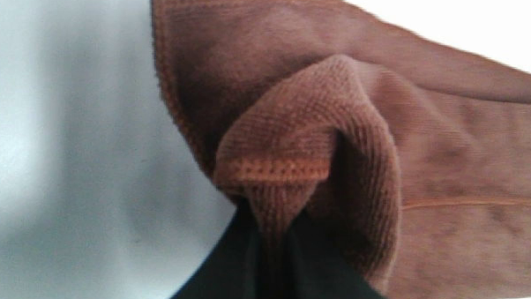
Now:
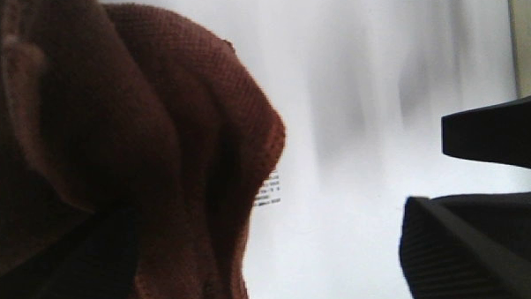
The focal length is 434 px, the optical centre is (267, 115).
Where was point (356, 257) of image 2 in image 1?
out of view
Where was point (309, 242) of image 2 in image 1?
out of view
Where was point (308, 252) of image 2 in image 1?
out of view
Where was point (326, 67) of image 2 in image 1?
out of view
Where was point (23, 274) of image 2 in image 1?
on the gripper
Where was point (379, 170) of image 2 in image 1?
out of view
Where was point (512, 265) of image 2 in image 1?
on the gripper
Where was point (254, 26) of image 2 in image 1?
out of view
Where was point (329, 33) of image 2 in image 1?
out of view
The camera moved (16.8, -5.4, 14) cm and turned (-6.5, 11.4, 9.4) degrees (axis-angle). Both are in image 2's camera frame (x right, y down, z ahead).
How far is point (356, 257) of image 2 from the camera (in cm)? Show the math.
Same point in image 1: out of view, so can't triangulate
Depth: about 24.0 cm
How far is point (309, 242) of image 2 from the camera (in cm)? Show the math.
Same point in image 1: out of view, so can't triangulate
Depth: about 22.0 cm
